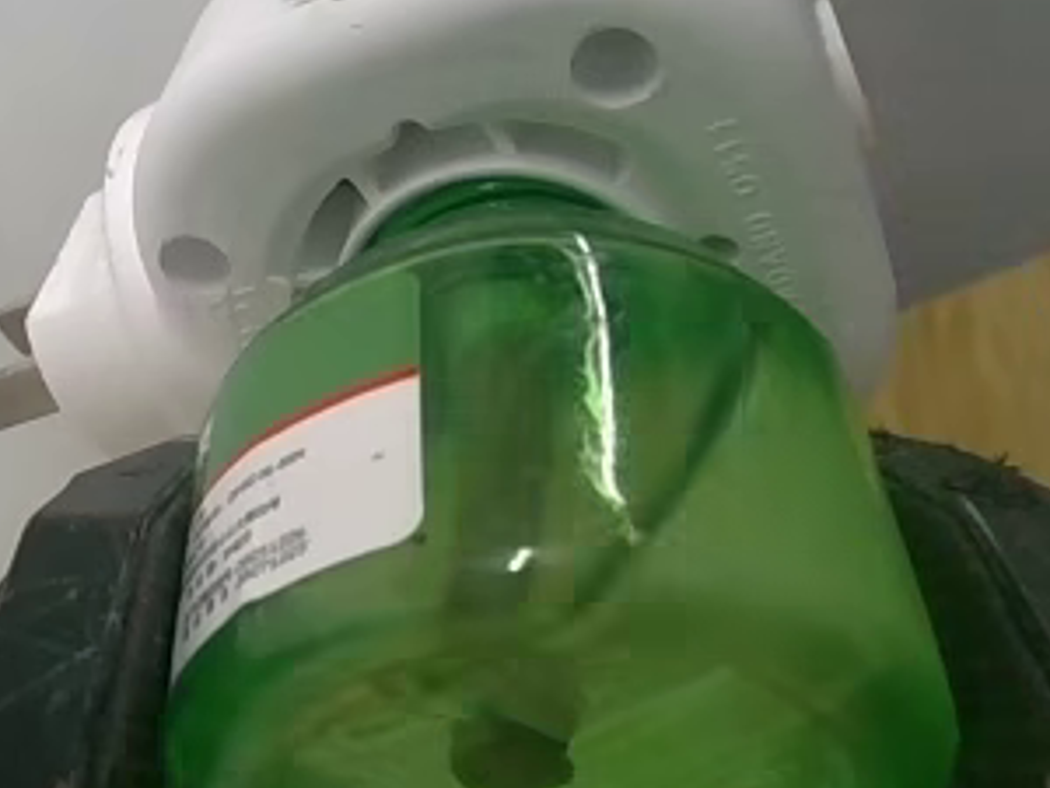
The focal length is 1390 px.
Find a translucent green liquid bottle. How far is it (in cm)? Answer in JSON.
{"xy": [558, 660], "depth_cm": 6.4}
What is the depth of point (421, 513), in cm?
6.6
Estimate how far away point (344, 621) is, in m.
0.065
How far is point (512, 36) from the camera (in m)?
0.087
